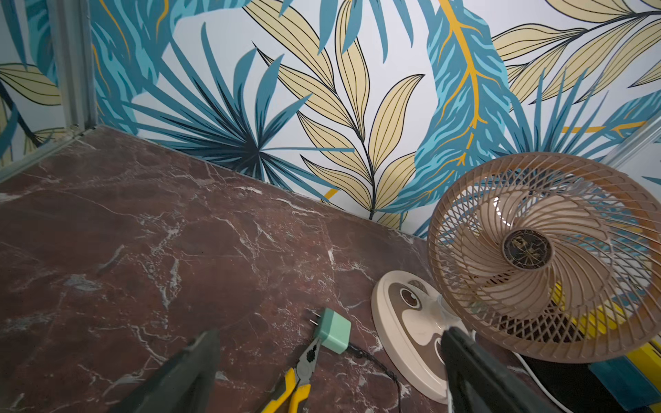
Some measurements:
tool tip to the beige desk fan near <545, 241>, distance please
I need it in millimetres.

358

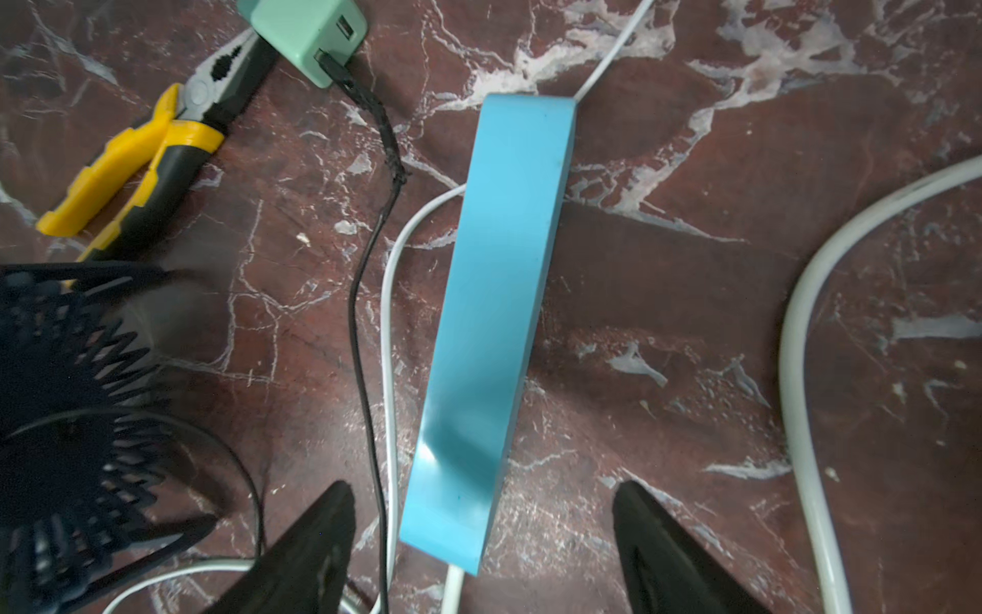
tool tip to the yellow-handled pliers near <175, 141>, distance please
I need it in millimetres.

229

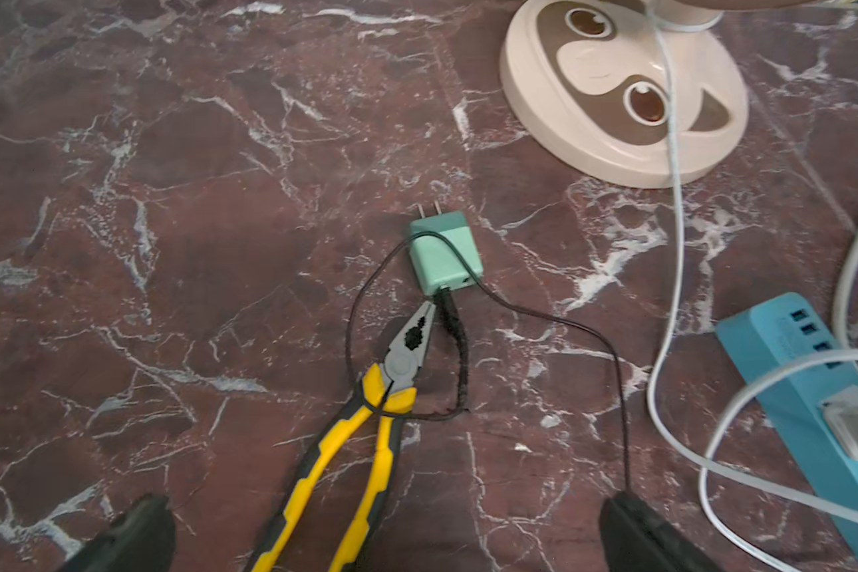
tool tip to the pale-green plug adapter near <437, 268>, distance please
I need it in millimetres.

208

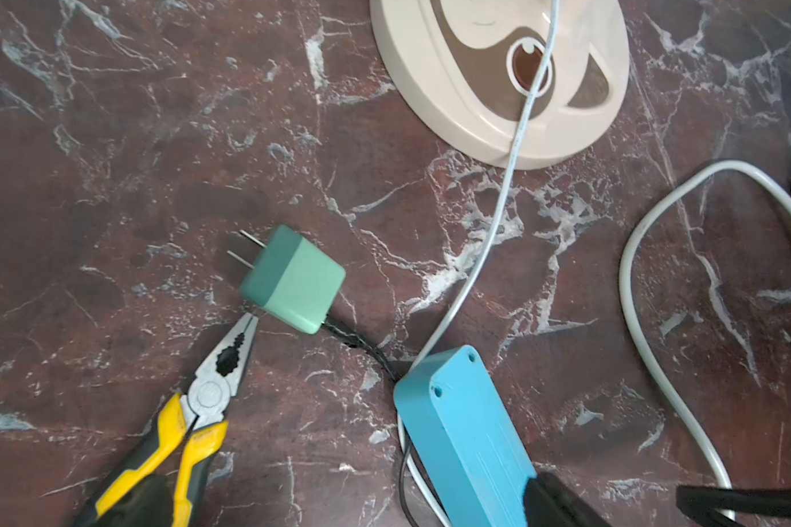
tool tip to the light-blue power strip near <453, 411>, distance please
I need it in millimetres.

127

